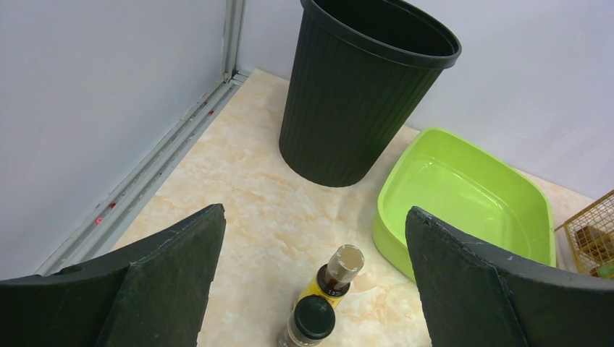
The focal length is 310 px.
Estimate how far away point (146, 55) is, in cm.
45.3
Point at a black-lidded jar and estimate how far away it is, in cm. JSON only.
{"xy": [310, 325], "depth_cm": 28.5}
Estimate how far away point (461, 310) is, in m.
0.091
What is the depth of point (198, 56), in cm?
61.6
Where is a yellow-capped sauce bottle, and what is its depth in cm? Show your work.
Location: (329, 285)
Edge pixels: (319, 268), (347, 290)
Size in pixels = sqrt((347 - 319)^2 + (290 - 268)^2) = 36 px
Real size: about 3.5 cm
Depth = focal length * real size / size in pixels = 310 * 3.5 / 36 = 30.1 cm
